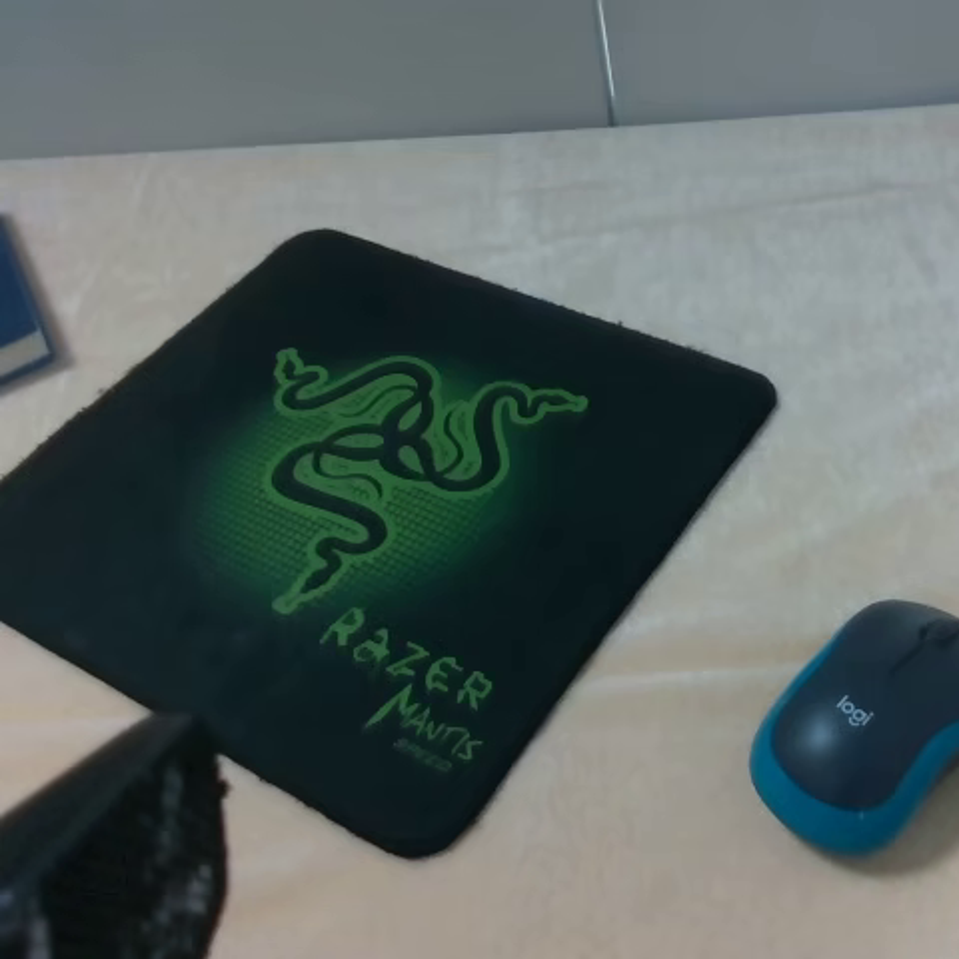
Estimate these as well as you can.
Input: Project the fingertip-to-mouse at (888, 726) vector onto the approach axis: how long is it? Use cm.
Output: 21.2 centimeters
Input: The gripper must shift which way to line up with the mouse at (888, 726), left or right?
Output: right
